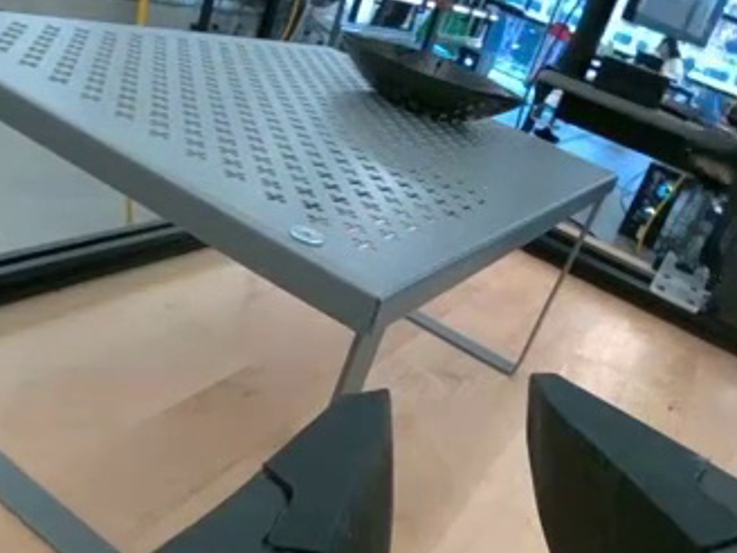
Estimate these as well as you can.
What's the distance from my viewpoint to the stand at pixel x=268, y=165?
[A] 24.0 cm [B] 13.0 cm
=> [A]
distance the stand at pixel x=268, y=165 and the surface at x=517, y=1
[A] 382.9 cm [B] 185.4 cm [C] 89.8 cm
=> [A]
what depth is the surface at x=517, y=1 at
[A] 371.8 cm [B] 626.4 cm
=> [A]
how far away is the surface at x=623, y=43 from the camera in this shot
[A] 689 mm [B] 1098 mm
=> [B]
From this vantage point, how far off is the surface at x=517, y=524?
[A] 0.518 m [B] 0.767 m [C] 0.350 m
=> [C]
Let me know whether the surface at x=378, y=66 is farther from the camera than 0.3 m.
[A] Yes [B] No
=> [A]
